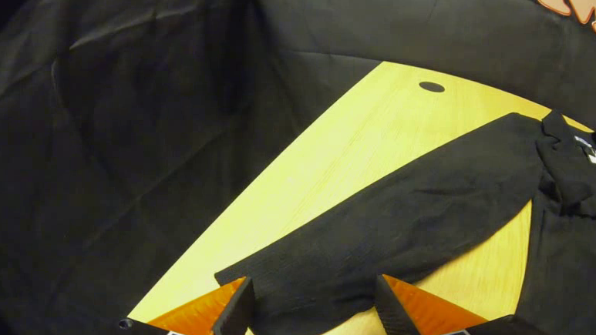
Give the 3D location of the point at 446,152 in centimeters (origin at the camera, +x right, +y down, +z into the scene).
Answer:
(16.7, -2.1, 24.1)

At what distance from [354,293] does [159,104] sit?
0.51 metres

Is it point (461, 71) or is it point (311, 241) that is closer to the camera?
point (311, 241)

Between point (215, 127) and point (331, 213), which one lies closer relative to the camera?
point (331, 213)

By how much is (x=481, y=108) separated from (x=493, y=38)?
0.32 meters

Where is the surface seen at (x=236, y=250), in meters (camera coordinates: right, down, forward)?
(-0.049, 0.073, 0.177)

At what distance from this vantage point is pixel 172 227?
19.35 inches

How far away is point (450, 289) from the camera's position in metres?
0.13

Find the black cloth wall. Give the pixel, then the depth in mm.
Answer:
[131,91], 369 mm

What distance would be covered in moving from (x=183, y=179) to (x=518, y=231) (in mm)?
595

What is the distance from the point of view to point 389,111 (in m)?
0.33

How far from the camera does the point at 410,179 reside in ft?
0.70

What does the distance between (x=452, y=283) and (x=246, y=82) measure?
2.236 feet

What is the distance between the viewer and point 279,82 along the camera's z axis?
2.495 feet

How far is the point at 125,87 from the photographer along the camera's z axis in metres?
0.35

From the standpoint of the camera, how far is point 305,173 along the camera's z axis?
0.792 ft

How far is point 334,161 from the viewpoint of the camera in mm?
253

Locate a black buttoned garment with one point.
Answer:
[582,229]

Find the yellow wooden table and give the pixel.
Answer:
[355, 152]
